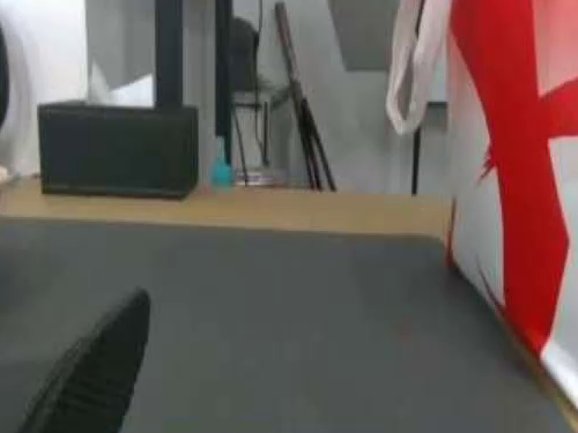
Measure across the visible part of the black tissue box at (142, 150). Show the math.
True span ≈ 21.8 cm
Endpoints: (39, 146), (198, 153)
Span in pixels = sqrt((198 - 39)^2 + (153 - 146)^2) = 159 px
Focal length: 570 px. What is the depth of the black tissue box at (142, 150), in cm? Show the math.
Distance = focal length * true span / span in pixels = 570 * 21.8 / 159 = 78.2 cm
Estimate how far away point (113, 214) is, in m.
0.717
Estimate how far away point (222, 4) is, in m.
1.325
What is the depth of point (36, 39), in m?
0.876
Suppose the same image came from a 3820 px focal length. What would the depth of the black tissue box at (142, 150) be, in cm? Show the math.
Distance = focal length * true span / span in pixels = 3820 * 21.8 / 159 = 523.7 cm
